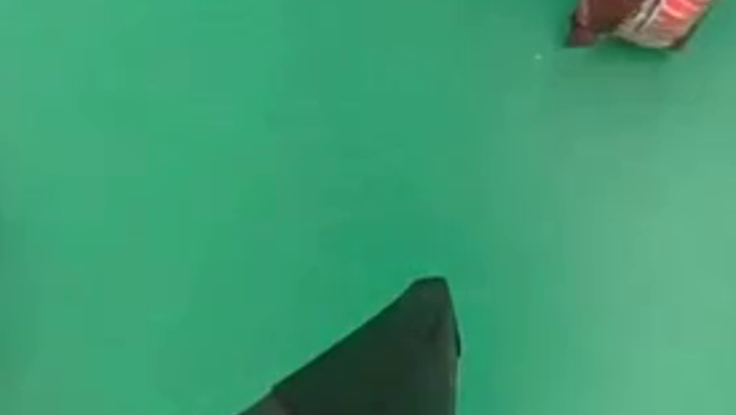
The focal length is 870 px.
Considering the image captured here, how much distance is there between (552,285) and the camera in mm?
254

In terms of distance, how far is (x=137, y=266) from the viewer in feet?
0.87

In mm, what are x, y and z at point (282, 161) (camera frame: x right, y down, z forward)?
(-24, -13, 262)

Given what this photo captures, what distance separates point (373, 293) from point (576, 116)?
0.260ft

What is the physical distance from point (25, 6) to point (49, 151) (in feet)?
0.14

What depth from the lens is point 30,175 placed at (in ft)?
0.88

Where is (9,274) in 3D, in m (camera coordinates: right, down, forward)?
(-0.098, 0.018, 0.266)

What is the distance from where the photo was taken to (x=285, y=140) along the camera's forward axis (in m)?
0.26

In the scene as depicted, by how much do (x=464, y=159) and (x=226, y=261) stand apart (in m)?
0.07

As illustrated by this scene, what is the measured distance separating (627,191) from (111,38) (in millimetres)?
157

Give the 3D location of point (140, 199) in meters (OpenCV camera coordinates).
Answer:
(-0.063, -0.002, 0.265)

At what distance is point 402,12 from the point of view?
0.860ft

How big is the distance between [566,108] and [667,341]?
0.249ft

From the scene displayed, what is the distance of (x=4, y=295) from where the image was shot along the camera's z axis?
0.27 meters

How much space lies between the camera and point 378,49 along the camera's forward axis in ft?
0.86

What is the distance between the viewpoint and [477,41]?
260 millimetres

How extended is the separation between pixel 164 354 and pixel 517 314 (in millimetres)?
100

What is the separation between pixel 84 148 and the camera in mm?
267
